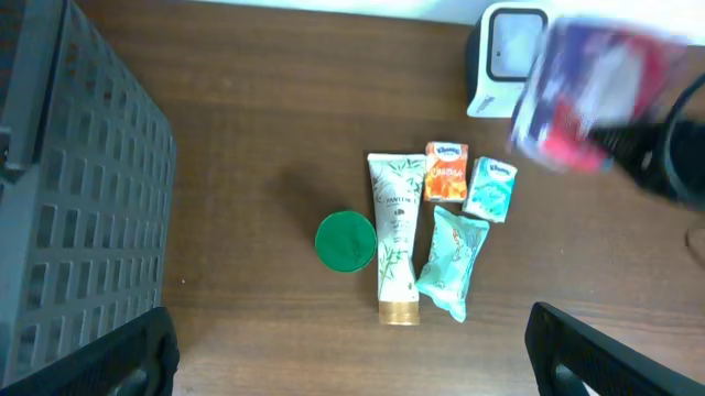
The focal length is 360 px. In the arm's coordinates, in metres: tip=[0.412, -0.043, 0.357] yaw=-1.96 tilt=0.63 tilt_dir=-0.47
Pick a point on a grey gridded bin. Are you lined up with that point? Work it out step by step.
Grey gridded bin: at (86, 201)
Spot straight below the gripper: (334, 275)
Error right in the picture ≈ -0.191 m
Error up in the picture ≈ 0.059 m
Picture right, in the arm's axes = (cos(yaw), sin(yaw)) = (cos(-1.96), sin(-1.96)) = (-0.379, -0.925)
Picture up, in the arm's axes = (-sin(yaw), cos(yaw)) = (0.925, -0.379)
Move = error right × picture right + error up × picture up = -0.191 × (-0.379, -0.925) + 0.059 × (0.925, -0.379) = (0.127, 0.154) m
Target = tip + move = (0.412, -0.043) + (0.127, 0.154) = (0.539, 0.111) m
Length of the move = √(0.127² + 0.154²) = 0.200 m
Lined up (within 0.02 m)? 0.200 ≥ 0.02, so no
